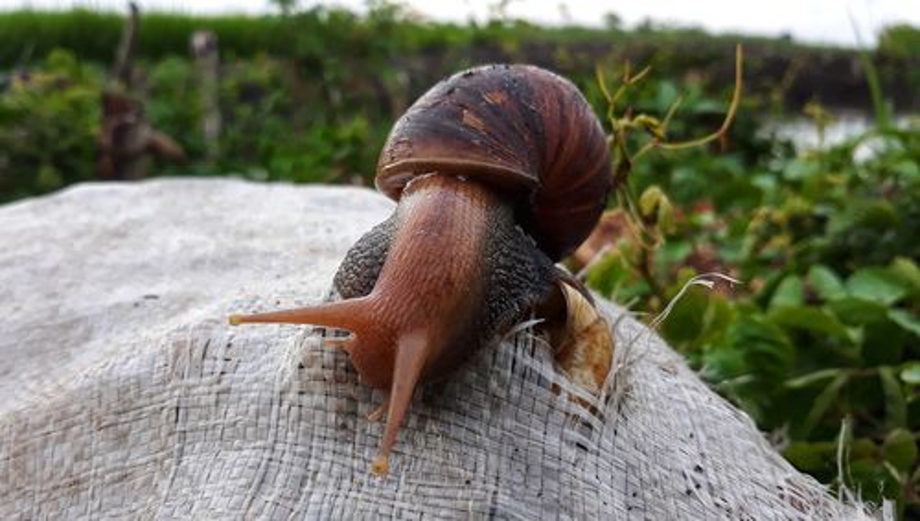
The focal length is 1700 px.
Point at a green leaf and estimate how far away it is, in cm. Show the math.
Pixel: (808, 321)
Edge pixels: (770, 312), (847, 332)
Apparent span = sqrt((847 - 770)^2 + (332 - 312)^2) = 80 px
True span: about 3.5 cm
Distance from the camera = focal length * true span / apparent span = 1700 * 3.5 / 80 = 74.4 cm
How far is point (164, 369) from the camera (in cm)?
55.4
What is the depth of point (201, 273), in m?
0.679
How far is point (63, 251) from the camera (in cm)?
71.4
